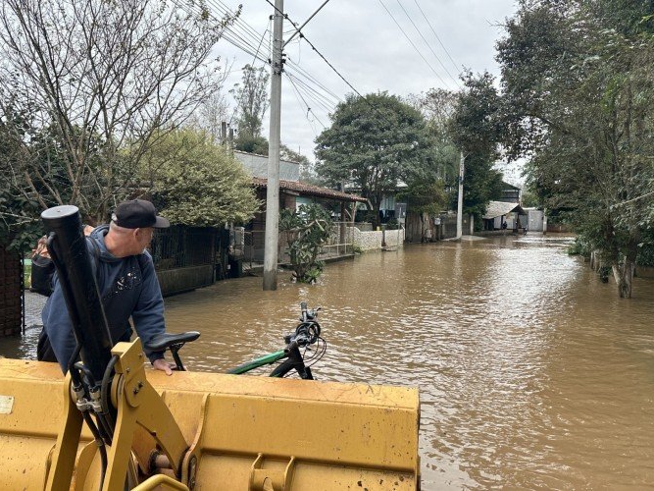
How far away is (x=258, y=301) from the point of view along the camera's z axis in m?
12.4

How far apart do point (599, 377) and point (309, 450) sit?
548 cm

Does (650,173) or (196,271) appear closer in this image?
(650,173)

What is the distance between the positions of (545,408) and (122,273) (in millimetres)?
4597

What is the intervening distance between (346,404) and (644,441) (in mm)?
3605

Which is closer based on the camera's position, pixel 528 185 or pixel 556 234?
pixel 528 185

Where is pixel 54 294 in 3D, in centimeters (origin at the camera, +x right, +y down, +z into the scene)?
(-138, 25, 287)

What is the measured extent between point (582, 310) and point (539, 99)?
737 centimetres

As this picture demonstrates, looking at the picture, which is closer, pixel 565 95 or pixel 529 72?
pixel 565 95

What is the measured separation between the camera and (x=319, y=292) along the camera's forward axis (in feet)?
46.7

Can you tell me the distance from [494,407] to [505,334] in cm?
383

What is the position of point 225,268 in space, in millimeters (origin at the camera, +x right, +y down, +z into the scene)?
(-2877, 652, 15928)

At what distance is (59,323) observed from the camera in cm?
282

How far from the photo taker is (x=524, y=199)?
77.7m

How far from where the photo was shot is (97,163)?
891 cm

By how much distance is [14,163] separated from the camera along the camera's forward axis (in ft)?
26.0

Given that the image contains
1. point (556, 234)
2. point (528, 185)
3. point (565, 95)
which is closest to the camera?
point (565, 95)

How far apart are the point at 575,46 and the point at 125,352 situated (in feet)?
53.9

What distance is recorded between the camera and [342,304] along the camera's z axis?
1237 centimetres

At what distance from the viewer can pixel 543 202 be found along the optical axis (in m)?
22.9

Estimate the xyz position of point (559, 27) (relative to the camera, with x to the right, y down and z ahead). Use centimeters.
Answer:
(680, -639, 1623)

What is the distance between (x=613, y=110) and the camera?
11081 mm

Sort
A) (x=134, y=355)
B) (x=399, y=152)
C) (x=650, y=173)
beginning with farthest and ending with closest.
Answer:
(x=399, y=152), (x=650, y=173), (x=134, y=355)
